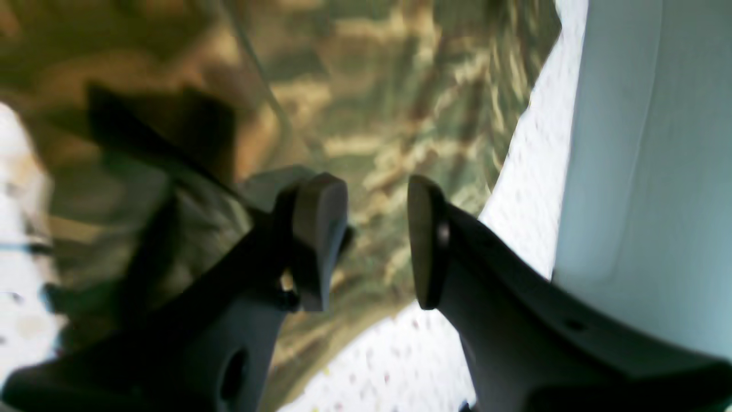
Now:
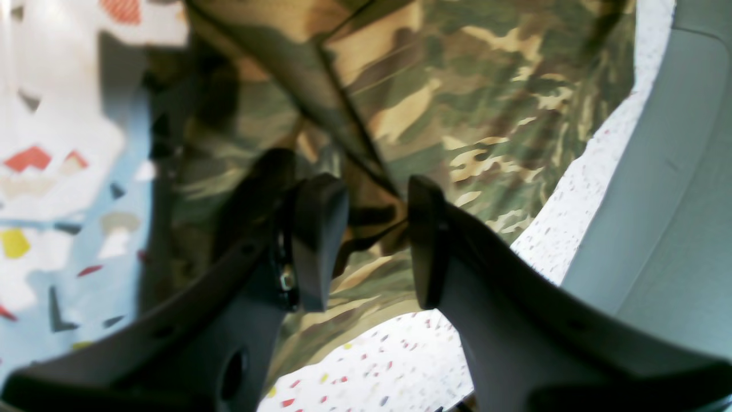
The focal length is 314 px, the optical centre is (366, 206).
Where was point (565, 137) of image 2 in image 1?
[501, 100]
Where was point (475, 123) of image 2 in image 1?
[388, 114]
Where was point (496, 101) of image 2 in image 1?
[404, 88]
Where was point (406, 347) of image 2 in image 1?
[396, 351]
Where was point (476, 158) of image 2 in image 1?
[402, 150]
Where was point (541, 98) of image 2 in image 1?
[455, 72]
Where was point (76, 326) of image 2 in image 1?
out of view
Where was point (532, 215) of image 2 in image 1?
[490, 184]
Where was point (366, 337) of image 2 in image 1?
[345, 356]
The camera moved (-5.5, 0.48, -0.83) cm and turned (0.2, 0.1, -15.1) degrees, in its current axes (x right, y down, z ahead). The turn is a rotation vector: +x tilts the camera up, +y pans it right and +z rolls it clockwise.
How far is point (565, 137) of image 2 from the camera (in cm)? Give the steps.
In image 1: (501, 100)
Lens distortion: small
With the camera's turn undone = (501, 100) rotated by (-0.2, -0.1, 15.1) degrees = (523, 140)
Shift in x = 523 − 565 = -42 px
Pixels from centre = 523 − 366 = 157 px
Depth = (focal length × move right − pixels from centre × move ahead) ÷ shift = (314 × (-5.5) − 157 × (-0.83)) ÷ (-42) = (-1727 − (-130.31)) ÷ (-42) = -1596.69 ÷ (-42) = 38.0 cm
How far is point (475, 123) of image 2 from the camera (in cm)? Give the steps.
In image 1: (388, 114)
Lens distortion: small
With the camera's turn undone = (388, 114) rotated by (-0.2, -0.1, 15.1) degrees = (410, 124)
Shift in x = 410 − 475 = -65 px
Pixels from centre = 410 − 366 = 44 px
Depth = (focal length × move right − pixels from centre × move ahead) ÷ shift = (314 × (-5.5) − 44 × (-0.83)) ÷ (-65) = (-1727 − (-36.52)) ÷ (-65) = -1690.48 ÷ (-65) = 26.0 cm
